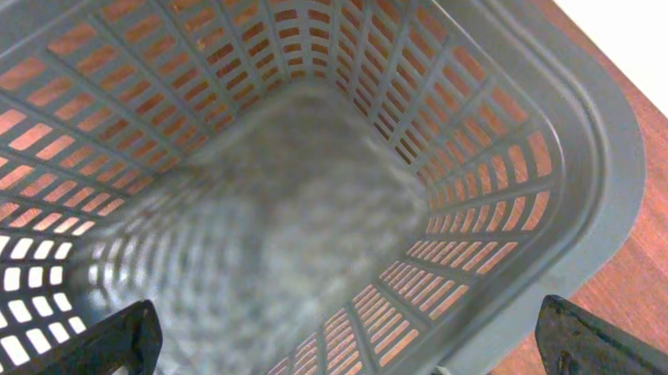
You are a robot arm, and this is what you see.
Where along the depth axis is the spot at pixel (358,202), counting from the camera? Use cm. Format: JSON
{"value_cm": 42.4}
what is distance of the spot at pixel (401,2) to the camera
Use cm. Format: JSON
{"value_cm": 24.2}
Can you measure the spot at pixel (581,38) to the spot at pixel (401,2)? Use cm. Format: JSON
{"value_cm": 39.1}
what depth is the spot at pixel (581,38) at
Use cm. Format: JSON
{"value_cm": 49.3}
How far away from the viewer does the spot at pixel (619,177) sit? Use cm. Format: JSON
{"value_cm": 17.1}
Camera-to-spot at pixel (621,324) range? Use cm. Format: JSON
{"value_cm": 42.3}
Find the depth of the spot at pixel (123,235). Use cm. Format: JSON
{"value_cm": 42.3}
